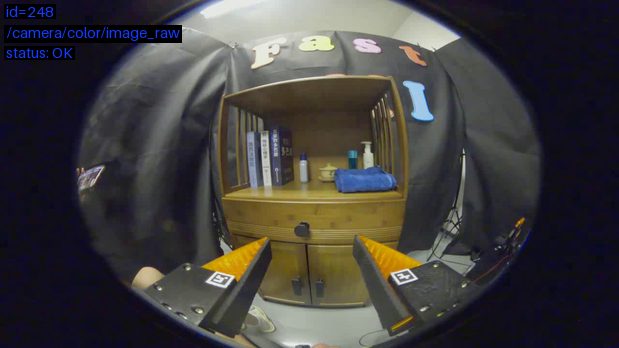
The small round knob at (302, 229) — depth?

Somewhere near 39.7 cm.

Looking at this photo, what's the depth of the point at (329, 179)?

Approximately 68.0 cm.

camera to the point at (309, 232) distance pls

Looks like 40.2 cm.

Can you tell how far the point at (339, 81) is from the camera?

Its depth is about 39.8 cm.

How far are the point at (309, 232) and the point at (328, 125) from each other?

Approximately 60.2 cm.

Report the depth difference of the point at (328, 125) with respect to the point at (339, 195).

30.0 cm.

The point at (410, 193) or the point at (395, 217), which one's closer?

It looks like the point at (395, 217) is nearer.

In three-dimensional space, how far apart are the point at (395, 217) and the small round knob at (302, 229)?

26.4 cm

